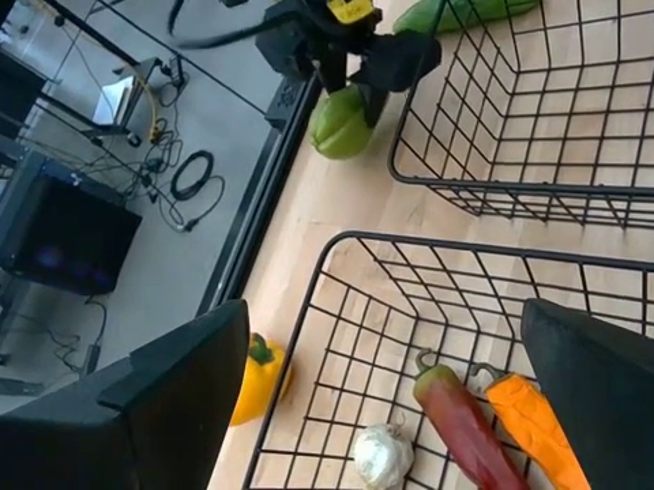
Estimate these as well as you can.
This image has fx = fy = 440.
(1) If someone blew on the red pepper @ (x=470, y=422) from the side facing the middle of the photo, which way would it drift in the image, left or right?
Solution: Right.
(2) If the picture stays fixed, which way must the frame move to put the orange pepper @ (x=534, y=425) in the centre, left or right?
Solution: Right.
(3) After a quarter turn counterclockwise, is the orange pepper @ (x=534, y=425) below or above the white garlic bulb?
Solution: Above.
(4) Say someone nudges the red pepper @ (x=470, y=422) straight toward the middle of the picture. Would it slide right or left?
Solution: Left.
